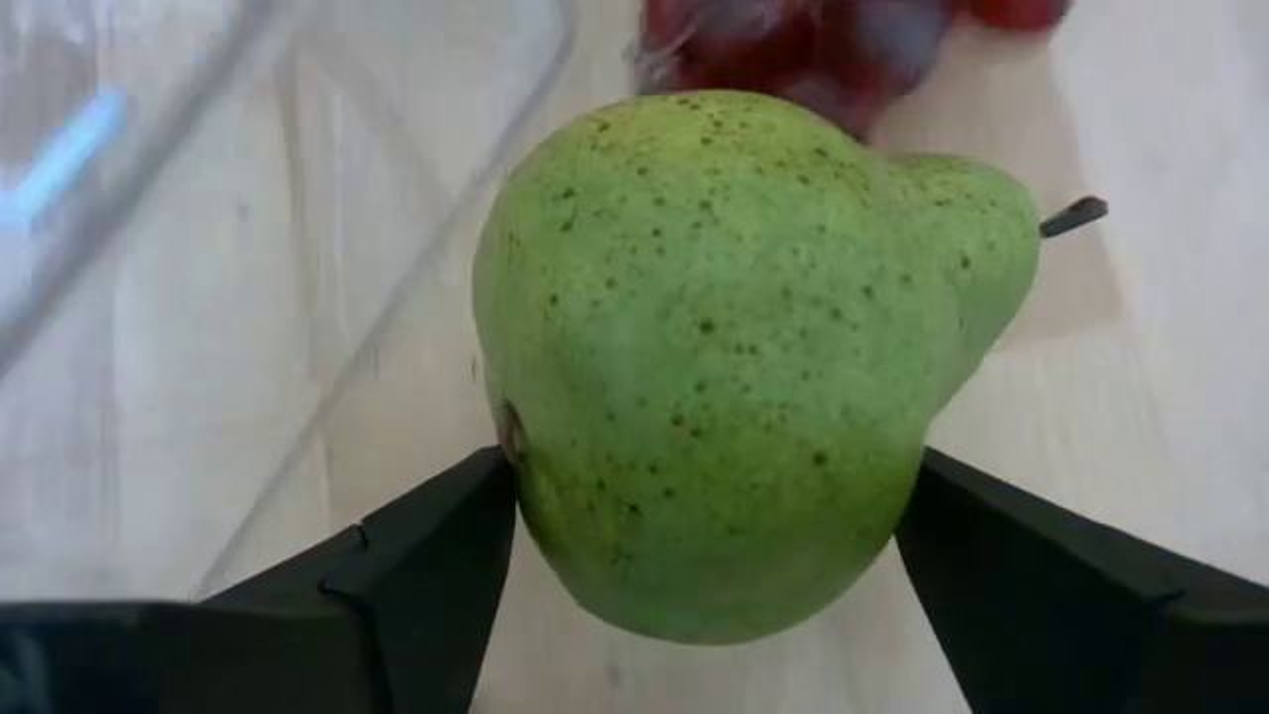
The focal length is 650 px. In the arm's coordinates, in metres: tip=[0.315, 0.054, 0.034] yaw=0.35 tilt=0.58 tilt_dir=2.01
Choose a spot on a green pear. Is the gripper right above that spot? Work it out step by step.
Green pear: at (744, 357)
Going straight down, the gripper lands at: (700, 470)
Offset right in the image ≈ 0.004 m
Offset up in the image ≈ 0.010 m
Image right, in the arm's axes = (cos(yaw), sin(yaw)) = (cos(0.35), sin(0.35)) = (0.939, 0.343)
Image up, in the arm's axes = (-sin(yaw), cos(yaw)) = (-0.343, 0.939)
Move = offset right · image right + offset up · image up = 0.004 · (0.939, 0.343) + 0.010 · (-0.343, 0.939) = (0.000, 0.011) m
Goal = tip + move = (0.315, 0.054) + (0.000, 0.011) = (0.315, 0.065) m
Length of the move = √(0.000² + 0.011²) = 0.011 m
Lined up (within 0.02 m)? 0.011 < 0.02, so yes
